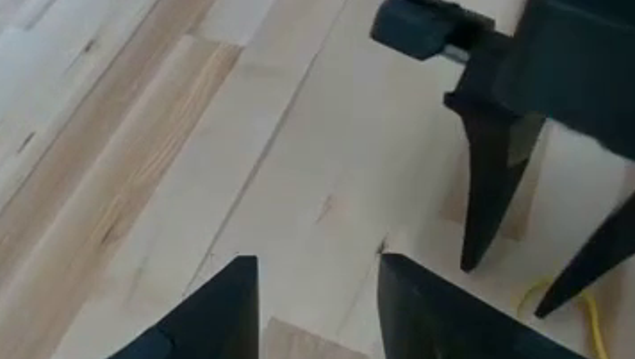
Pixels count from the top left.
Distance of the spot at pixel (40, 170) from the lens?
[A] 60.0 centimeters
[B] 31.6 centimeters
[B] 31.6 centimeters

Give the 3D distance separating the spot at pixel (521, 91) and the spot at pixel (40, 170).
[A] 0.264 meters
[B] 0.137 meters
[A] 0.264 meters

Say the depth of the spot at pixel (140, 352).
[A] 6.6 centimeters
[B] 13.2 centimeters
[A] 6.6 centimeters

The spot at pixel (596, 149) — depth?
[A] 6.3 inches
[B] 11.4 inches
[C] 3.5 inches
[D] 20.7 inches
[B] 11.4 inches

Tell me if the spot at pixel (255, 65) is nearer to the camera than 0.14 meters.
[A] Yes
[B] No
[B] No

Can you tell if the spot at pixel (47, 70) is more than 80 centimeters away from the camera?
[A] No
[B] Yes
[A] No

